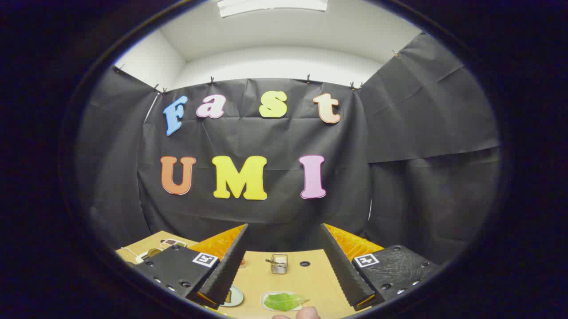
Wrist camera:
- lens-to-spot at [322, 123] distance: 94.0 centimeters.
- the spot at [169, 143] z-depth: 80.6 centimeters.
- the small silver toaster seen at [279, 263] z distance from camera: 50.7 centimeters.
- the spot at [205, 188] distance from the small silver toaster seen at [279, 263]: 70.5 centimeters.
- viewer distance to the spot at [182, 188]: 79.0 centimeters.
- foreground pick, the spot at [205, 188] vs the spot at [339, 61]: The spot at [205, 188].
